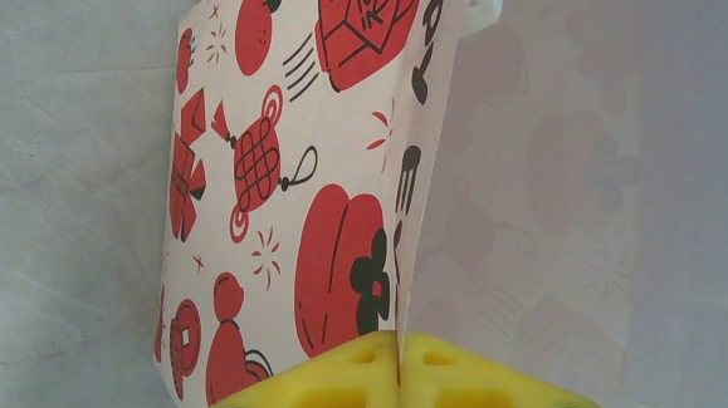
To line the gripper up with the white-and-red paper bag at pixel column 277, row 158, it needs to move 38 millimetres left.
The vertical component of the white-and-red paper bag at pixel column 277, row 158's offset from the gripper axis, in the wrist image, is 7 millimetres up.
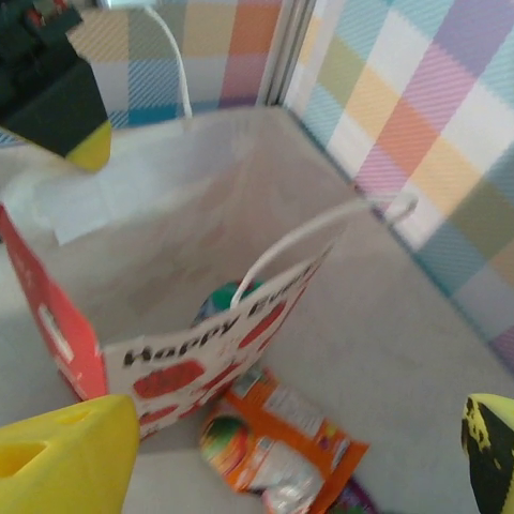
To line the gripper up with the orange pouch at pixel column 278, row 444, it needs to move 16 millimetres left.
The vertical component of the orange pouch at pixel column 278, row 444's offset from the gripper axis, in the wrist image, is 259 millimetres down.
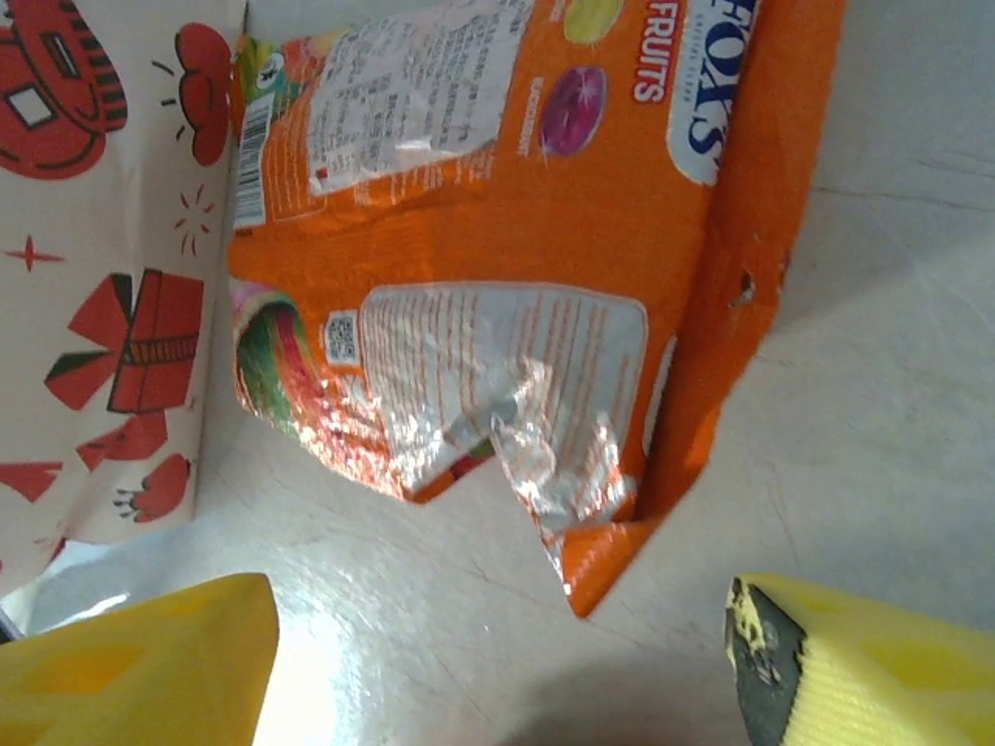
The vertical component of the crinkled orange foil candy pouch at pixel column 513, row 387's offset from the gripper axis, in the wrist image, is 25 millimetres up.
